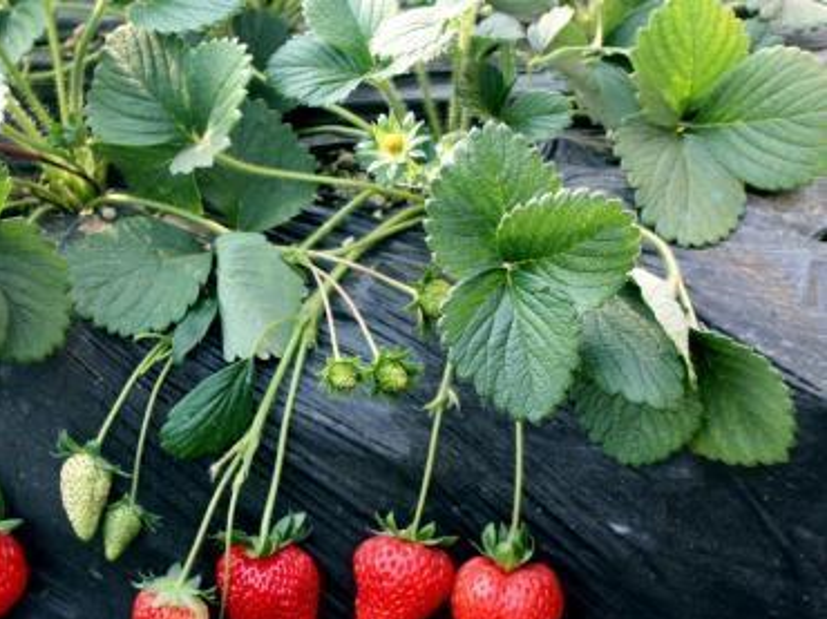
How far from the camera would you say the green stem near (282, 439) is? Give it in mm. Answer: Its depth is about 664 mm.
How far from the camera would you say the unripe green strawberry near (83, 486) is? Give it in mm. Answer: Its depth is about 670 mm.
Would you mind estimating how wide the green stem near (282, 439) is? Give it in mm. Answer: Looks like 3 mm.
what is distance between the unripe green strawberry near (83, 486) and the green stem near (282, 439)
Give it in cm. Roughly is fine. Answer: They're about 7 cm apart.
